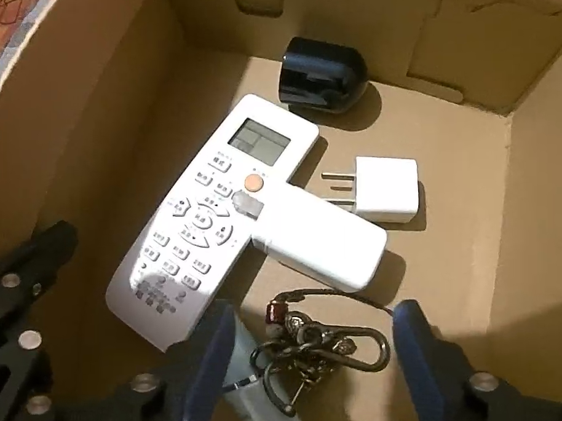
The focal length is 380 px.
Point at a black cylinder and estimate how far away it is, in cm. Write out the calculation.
Position in the image: (323, 83)
Opposite edges: (280, 71), (366, 83)
Size in pixels = √((366 − 280)² + (83 − 71)²) = 87 px
True size ≈ 4.3 cm
Depth = focal length × true size / size in pixels = 380 × 4.3 / 87 = 18.8 cm
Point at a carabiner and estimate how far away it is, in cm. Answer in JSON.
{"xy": [323, 348], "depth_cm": 16.5}
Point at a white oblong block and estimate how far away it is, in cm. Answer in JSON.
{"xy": [323, 243], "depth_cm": 14.6}
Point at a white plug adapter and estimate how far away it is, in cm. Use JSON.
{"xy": [388, 191], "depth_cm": 16.9}
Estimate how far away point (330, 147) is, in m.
0.20
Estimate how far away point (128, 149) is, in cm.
18.7
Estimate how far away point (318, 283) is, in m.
0.18
